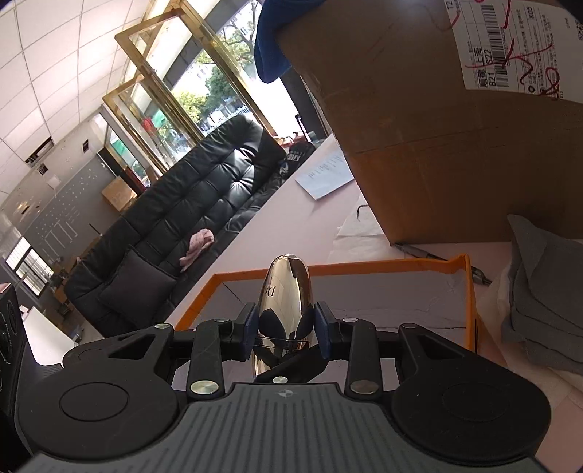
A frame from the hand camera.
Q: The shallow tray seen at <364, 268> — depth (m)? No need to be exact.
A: I'd estimate 0.21 meters.
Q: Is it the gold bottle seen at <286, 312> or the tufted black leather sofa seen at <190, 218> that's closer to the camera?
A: That would be the gold bottle.
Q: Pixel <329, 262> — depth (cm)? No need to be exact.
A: Pixel <329, 262> sits about 39 centimeters away.
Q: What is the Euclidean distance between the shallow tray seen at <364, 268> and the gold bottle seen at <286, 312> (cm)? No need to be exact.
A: 10 centimeters
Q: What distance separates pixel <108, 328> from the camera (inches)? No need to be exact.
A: 51 inches from the camera.
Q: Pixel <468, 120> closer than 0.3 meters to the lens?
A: yes
